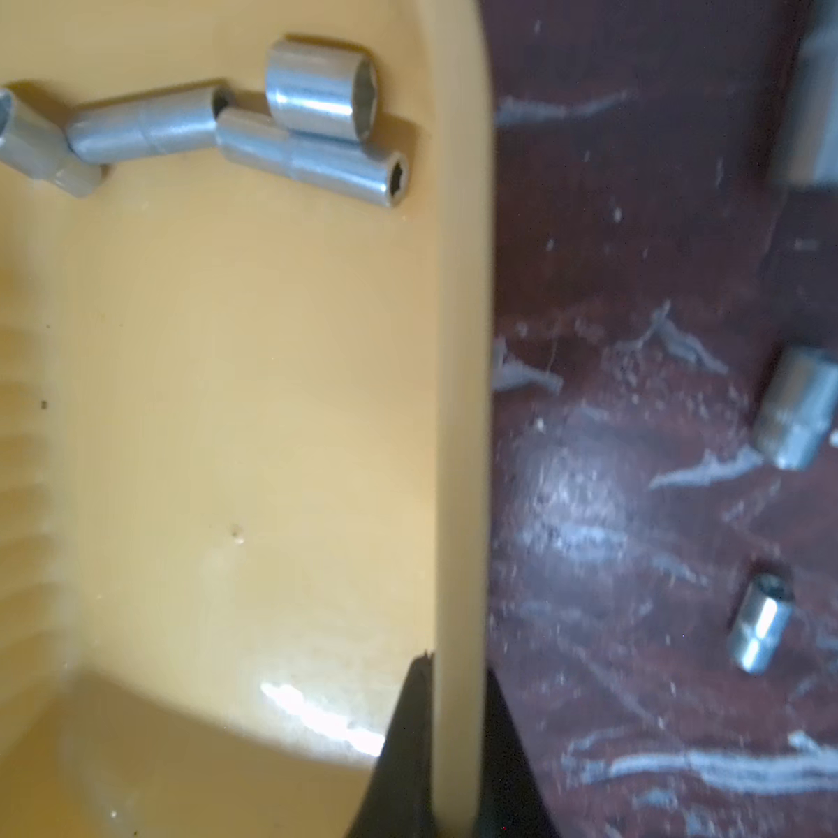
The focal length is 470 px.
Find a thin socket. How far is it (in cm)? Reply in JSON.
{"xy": [13, 132], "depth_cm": 11.0}
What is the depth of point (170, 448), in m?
0.138
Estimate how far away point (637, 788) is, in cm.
18.0
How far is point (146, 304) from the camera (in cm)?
13.1
